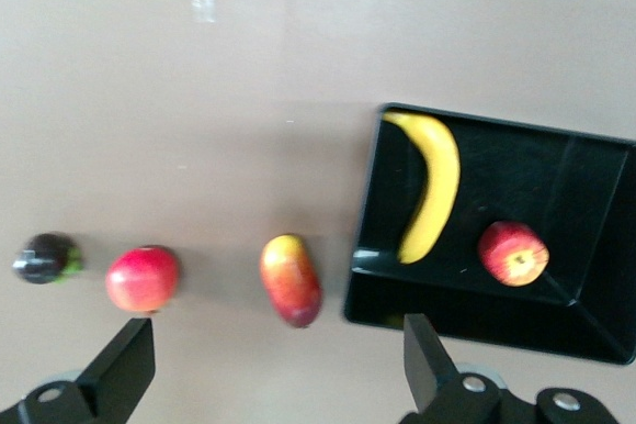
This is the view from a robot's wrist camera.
| max dimension of the red-yellow fruit seen at x=288, y=276 | 4.5 inches |
| width of the red-yellow fruit seen at x=288, y=276 | 2.5 inches |
| the red-yellow fruit seen at x=288, y=276 depth from viewpoint | 20.0 inches |
| dist the banana seen at x=428, y=133 to the red-yellow fruit seen at x=288, y=276 | 9.1 inches |
